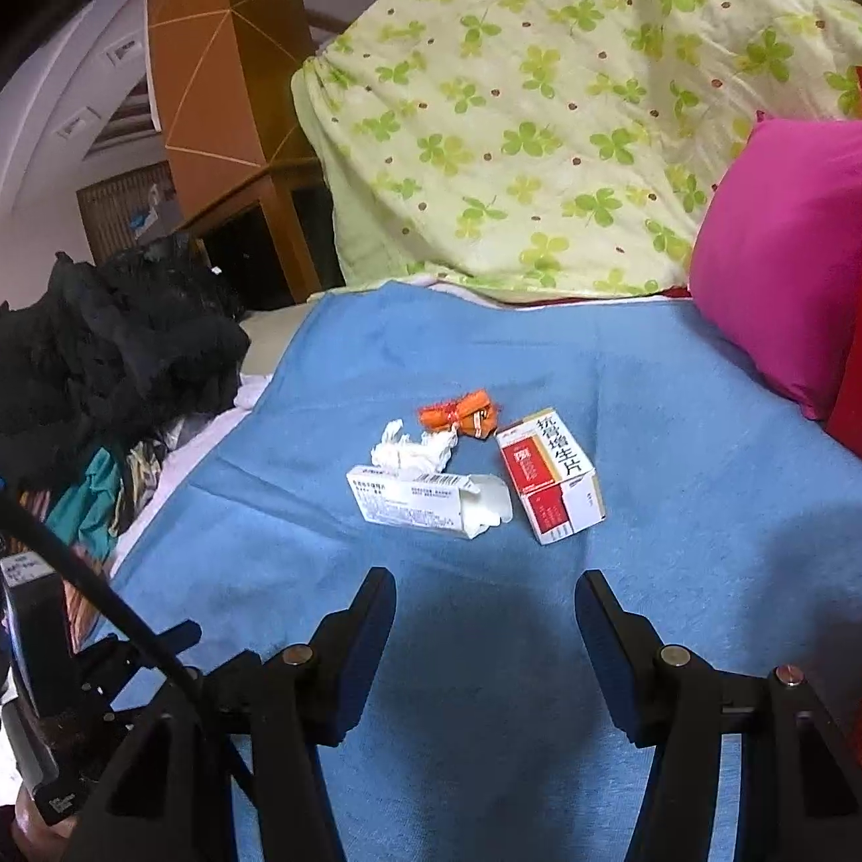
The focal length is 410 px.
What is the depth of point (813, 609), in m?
0.173
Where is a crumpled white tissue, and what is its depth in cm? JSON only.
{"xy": [412, 455], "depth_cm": 32.6}
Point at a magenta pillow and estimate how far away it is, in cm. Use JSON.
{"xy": [772, 251], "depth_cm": 28.4}
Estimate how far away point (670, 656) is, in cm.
7.4
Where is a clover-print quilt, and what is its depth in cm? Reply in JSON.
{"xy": [542, 132], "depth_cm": 66.2}
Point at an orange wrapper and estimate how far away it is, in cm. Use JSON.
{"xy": [462, 413], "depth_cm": 37.0}
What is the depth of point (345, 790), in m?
0.161
